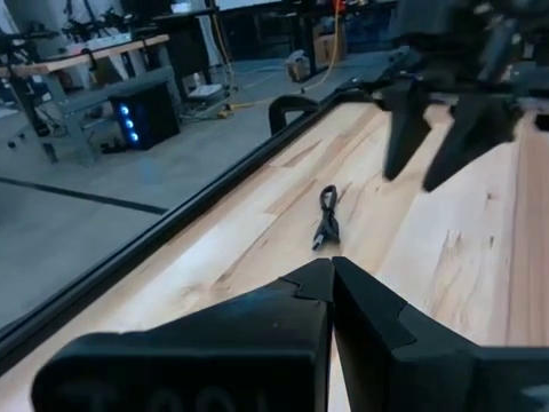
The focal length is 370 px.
Not the pixel distance, the real one: how far is the surface at column 199, row 53 from the surface at column 170, row 192?
A: 4.17 m
B: 1.15 m
C: 7.92 m
D: 2.19 m
Answer: D
Not the pixel distance, the real one: how far is the surface at column 126, row 231 from the surface at column 108, row 97?
A: 1.66 m
B: 0.47 m
C: 3.14 m
D: 0.88 m
Answer: A
Not the pixel distance, the real one: how far is the surface at column 412, row 85 from the surface at column 272, row 55?
A: 18.50 m
B: 5.21 m
C: 9.82 m
D: 34.84 m
Answer: B
depth of the surface at column 272, row 55
A: 2.54 m
B: 0.62 m
C: 1.25 m
D: 5.14 m
Answer: D
Please report the distance between the lens and the surface at column 412, row 85.
A: 0.61 m
B: 2.26 m
C: 1.17 m
D: 0.31 m
Answer: D
How far back from the lens is the surface at column 108, row 97?
A: 2.25 m
B: 3.26 m
Answer: B
Please tell me the depth of the surface at column 472, row 292 as seen from the camera.
A: 0.49 m
B: 0.16 m
C: 0.87 m
D: 0.28 m
Answer: D
Can you see whether the surface at column 199, row 53 or the surface at column 170, row 192 is farther from the camera?
A: the surface at column 170, row 192
B: the surface at column 199, row 53
Answer: B
